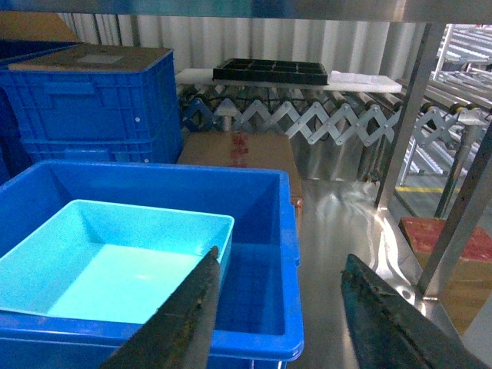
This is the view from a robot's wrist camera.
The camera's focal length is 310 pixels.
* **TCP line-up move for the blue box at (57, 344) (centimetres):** left 20.5 and down 21.9
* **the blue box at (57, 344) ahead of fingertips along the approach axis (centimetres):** 11.0
